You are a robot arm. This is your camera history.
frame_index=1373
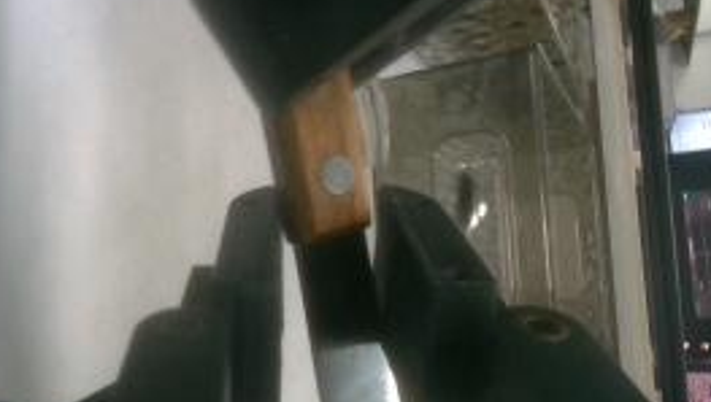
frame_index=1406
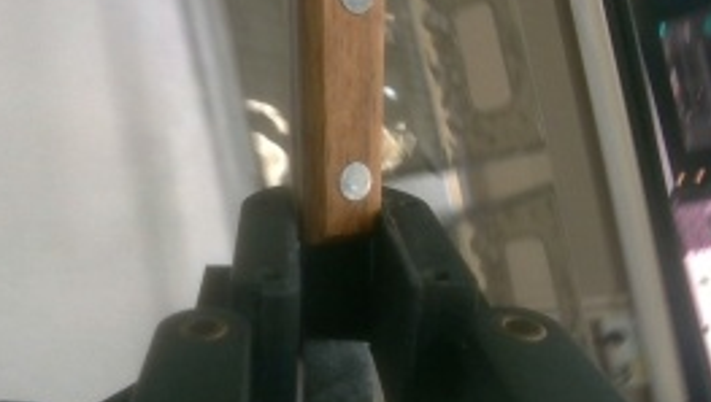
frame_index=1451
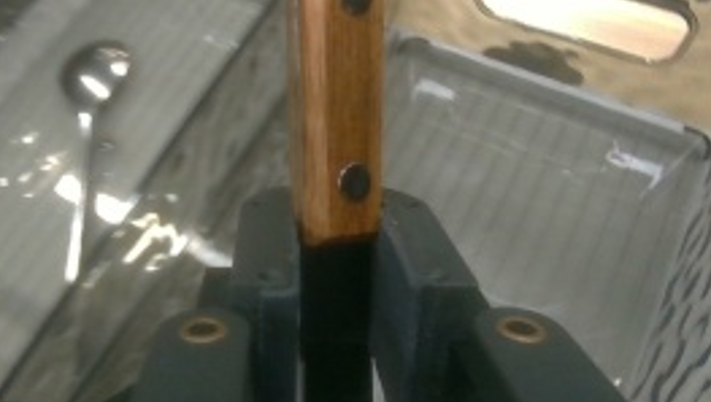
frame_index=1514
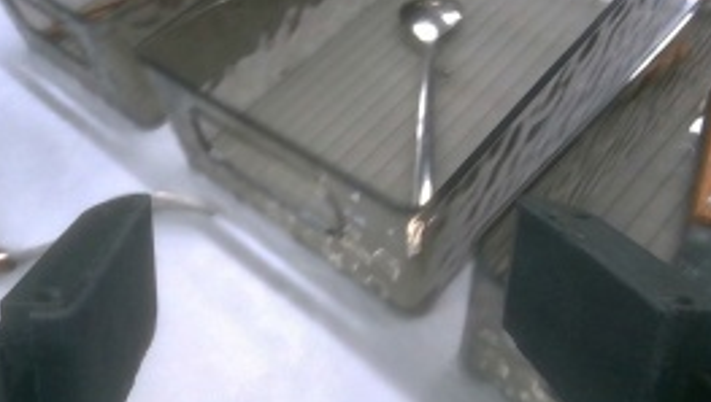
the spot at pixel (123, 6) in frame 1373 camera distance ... 0.144 m
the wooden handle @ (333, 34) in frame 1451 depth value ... 0.084 m
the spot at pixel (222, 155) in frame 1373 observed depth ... 0.178 m
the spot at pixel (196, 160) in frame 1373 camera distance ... 0.166 m
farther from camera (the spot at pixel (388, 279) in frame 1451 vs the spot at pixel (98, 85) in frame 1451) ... the spot at pixel (98, 85) in frame 1451
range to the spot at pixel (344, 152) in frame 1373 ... 0.083 m
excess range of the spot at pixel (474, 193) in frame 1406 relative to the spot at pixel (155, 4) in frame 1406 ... 0.261 m
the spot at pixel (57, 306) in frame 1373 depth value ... 0.120 m
